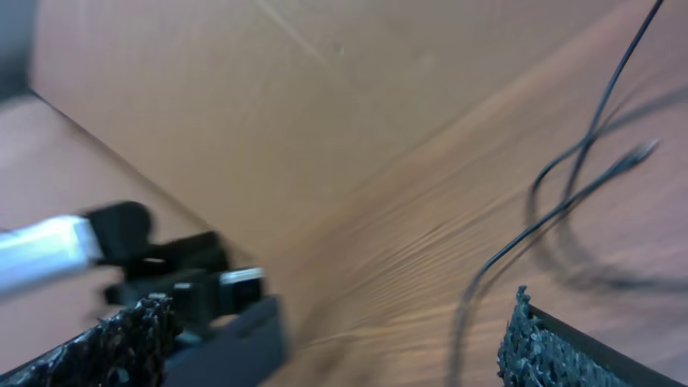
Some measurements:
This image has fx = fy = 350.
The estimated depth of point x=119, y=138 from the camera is ninety-five centimetres.
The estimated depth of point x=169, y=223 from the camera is one hundred seven centimetres.
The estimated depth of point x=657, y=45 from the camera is thirty-five centimetres.
